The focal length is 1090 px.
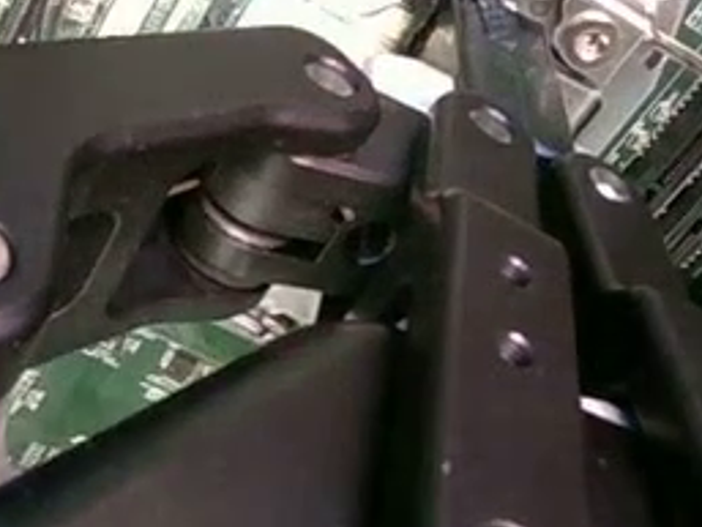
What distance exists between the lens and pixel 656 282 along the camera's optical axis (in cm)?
11.4

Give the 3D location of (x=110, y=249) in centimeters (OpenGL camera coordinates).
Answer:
(-2.3, 0.2, -10.4)

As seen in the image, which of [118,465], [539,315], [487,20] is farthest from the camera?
[487,20]

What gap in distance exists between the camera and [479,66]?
0.14m

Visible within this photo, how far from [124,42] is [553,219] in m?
0.05

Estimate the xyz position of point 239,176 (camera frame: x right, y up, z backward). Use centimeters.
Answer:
(-1.1, 0.9, -11.0)

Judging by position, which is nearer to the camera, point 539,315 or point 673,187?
point 539,315

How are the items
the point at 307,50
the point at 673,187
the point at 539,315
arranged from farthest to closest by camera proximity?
1. the point at 673,187
2. the point at 307,50
3. the point at 539,315

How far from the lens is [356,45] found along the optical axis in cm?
15.4

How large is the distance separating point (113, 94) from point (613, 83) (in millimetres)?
89

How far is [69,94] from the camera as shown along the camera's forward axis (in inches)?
3.62

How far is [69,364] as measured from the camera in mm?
202

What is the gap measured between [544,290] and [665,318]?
1.4 cm

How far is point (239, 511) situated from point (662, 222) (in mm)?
121

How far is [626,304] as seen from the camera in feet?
0.35

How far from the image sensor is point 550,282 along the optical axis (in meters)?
0.10

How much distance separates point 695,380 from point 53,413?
145mm

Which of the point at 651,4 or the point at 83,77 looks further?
the point at 651,4

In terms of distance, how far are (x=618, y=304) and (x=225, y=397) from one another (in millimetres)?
45

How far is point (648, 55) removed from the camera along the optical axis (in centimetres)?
15.6

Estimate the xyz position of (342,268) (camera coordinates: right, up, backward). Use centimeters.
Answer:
(-0.1, 0.0, -12.0)

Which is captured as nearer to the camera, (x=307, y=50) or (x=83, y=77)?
(x=83, y=77)

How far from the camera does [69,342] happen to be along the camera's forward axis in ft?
0.34
